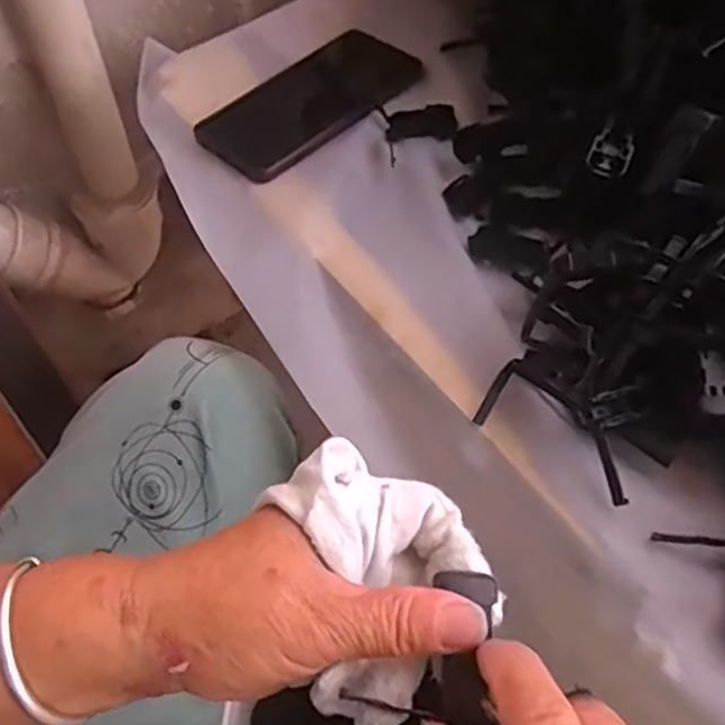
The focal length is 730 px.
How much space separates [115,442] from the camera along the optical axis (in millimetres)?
403

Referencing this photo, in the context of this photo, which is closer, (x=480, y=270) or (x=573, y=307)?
(x=573, y=307)

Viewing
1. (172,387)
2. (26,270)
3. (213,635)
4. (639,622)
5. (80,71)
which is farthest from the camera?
(26,270)

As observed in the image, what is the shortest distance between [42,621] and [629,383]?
271 millimetres

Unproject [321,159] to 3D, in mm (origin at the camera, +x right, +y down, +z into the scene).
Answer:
(-28, -137, 493)

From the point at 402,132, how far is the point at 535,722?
0.396m

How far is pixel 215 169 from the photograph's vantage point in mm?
487

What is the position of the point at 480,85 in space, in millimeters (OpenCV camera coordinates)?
(84, -198, 525)

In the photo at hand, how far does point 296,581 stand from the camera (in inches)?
9.31

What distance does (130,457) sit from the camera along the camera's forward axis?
39.9 centimetres

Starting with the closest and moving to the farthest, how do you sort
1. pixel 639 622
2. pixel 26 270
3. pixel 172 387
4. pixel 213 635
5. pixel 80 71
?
pixel 213 635
pixel 639 622
pixel 172 387
pixel 80 71
pixel 26 270

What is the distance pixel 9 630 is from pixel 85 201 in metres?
0.514

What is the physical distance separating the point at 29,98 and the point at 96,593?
1.747ft

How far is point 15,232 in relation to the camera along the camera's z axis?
0.650 meters

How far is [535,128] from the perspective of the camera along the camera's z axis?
466 mm

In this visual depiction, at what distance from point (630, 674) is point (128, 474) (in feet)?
0.874

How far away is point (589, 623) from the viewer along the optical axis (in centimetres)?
32.3

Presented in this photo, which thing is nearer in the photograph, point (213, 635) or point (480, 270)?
point (213, 635)

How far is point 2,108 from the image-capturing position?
0.617 metres

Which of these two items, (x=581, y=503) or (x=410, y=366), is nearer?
(x=581, y=503)

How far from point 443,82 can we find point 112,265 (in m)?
0.378

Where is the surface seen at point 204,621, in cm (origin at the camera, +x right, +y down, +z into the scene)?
(-5.1, 8.3, 23.2)

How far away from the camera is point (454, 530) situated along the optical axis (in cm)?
26.4
